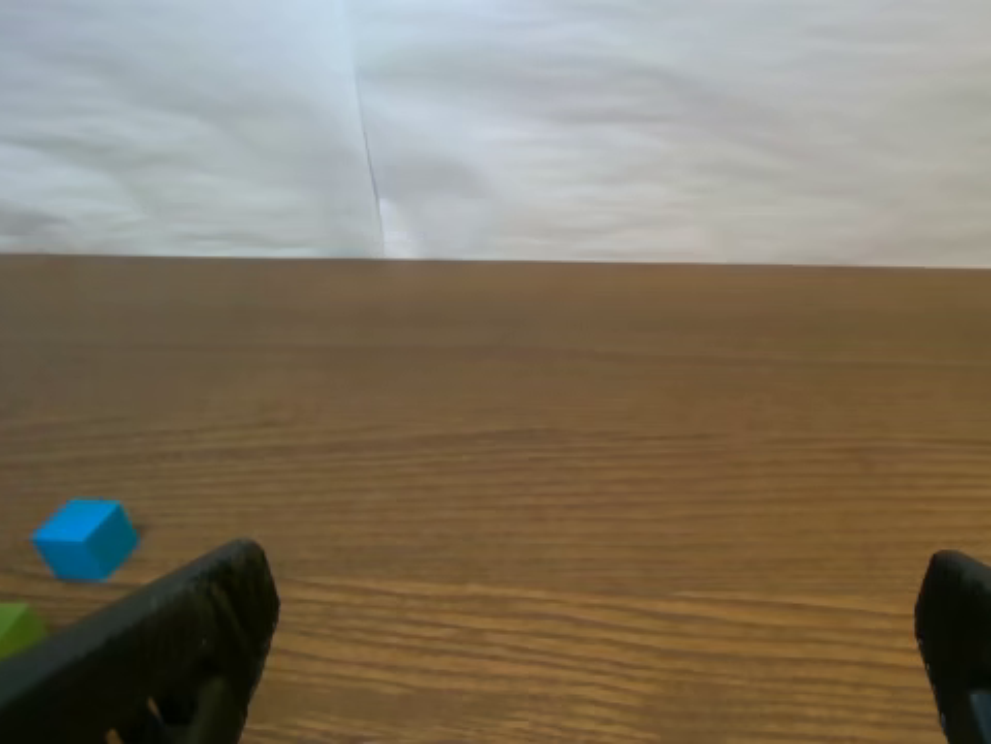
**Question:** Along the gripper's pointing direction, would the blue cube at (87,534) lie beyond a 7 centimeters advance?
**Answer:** Yep.

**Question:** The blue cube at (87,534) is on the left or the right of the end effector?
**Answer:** Left.

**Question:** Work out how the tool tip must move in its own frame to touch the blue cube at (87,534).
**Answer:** Left 23.8 centimeters, then down 13.8 centimeters, then forward 16.3 centimeters.

